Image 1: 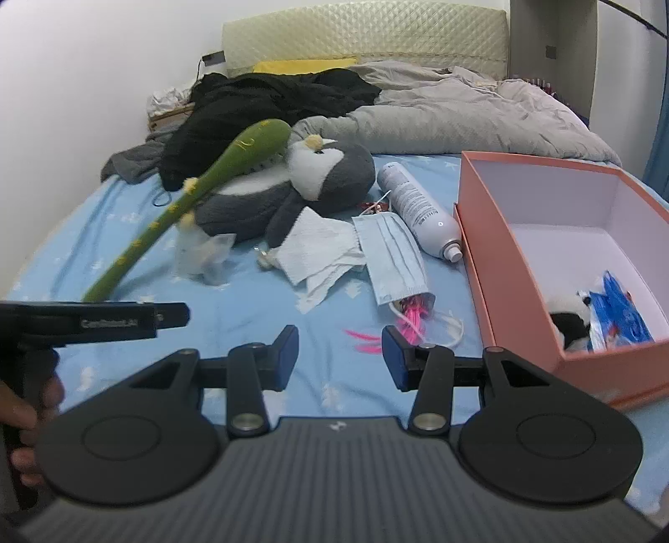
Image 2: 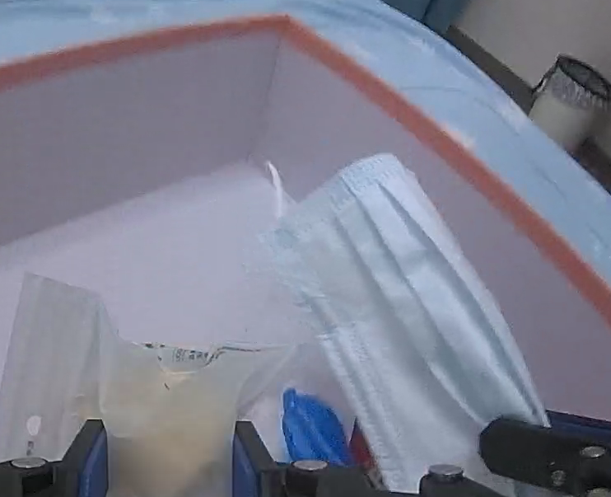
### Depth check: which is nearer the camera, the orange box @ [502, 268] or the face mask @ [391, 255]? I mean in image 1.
the orange box

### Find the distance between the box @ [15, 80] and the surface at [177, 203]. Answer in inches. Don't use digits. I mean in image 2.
six inches

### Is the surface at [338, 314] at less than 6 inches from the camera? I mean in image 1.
no

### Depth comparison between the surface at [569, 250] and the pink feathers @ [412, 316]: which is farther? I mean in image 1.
the surface at [569, 250]

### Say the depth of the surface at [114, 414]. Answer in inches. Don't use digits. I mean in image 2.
five inches

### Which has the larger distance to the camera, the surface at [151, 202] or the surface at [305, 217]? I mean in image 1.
the surface at [151, 202]

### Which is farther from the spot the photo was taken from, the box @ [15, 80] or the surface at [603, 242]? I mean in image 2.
the surface at [603, 242]

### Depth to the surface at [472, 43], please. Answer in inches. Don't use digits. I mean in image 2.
eighty-six inches

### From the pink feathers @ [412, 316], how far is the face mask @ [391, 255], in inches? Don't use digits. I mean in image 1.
four inches

